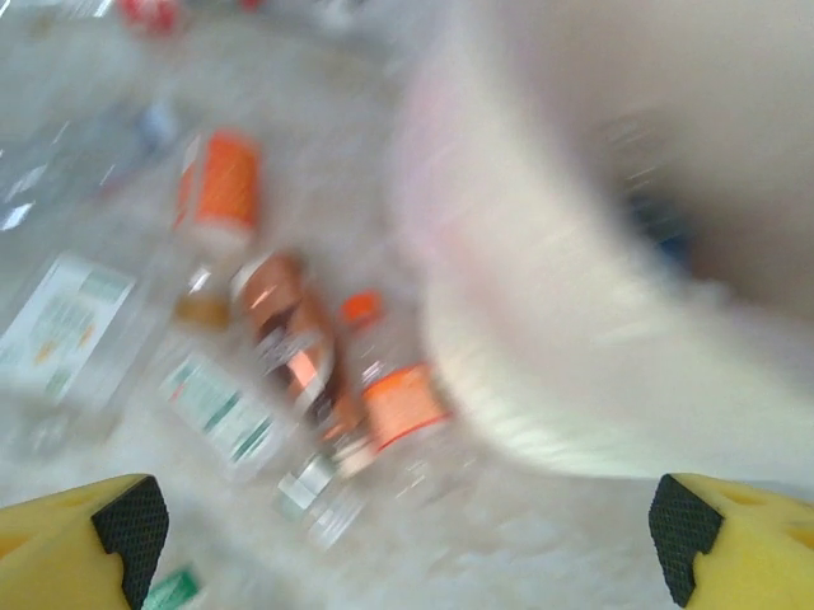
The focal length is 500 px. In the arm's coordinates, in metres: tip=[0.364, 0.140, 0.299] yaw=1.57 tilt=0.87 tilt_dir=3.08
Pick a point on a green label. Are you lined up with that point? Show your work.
Green label: at (179, 587)
Going straight down, the gripper lands at: (377, 521)
Offset right in the picture ≈ -0.120 m
Offset up in the picture ≈ -0.038 m
Picture right, in the arm's axes = (cos(yaw), sin(yaw)) = (cos(1.57), sin(1.57)) = (0.001, 1.000)
Picture up, in the arm's axes = (-sin(yaw), cos(yaw)) = (-1.000, 0.001)
Move = offset right × picture right + offset up × picture up = -0.120 × (0.001, 1.000) + (-0.038) × (-1.000, 0.001) = (0.038, -0.120) m
Goal = tip + move = (0.364, 0.140) + (0.038, -0.120) = (0.402, 0.020) m
Distance to move = √(0.038² + (-0.120)²) = 0.126 m
Lined up (within 0.02 m)? 0.126 ≥ 0.02, so no
